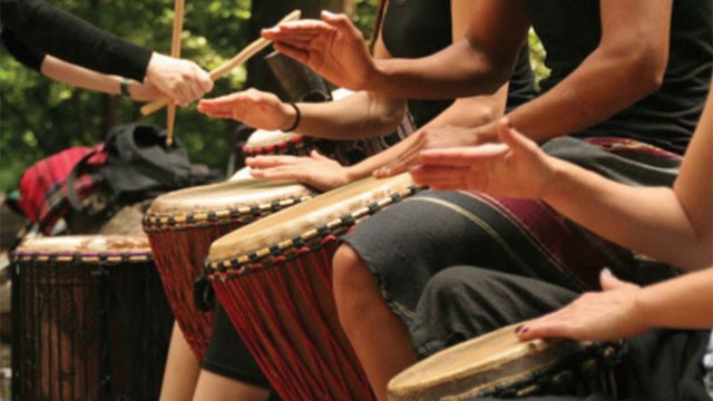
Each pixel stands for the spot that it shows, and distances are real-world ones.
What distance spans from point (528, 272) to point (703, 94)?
1.81ft

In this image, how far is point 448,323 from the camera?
4246 millimetres

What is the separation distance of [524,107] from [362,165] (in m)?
1.35

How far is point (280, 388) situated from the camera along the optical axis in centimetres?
584

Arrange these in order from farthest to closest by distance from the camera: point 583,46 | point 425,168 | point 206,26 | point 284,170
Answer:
point 206,26, point 284,170, point 583,46, point 425,168

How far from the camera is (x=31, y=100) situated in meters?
21.2

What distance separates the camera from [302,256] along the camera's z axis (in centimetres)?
531

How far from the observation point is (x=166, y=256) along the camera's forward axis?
7.02 metres

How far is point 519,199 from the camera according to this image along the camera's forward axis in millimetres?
4672

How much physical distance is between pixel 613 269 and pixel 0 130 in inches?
668

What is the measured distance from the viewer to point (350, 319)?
4.72 m

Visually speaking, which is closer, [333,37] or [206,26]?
[333,37]

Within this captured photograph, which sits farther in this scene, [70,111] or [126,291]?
[70,111]

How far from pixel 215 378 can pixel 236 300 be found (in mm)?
774

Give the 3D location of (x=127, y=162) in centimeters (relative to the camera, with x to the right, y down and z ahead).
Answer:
(-91, -15, 1120)

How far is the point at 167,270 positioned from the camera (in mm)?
7113

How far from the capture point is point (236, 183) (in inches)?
268

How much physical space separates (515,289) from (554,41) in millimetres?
1009

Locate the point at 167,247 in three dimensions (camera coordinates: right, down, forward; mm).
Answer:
(-465, 117, 6953)

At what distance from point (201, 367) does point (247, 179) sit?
1.79ft

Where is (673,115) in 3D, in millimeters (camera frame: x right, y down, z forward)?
(547, -147, 4871)

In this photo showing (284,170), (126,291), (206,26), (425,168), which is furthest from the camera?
(206,26)

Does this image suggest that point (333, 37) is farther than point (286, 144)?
No
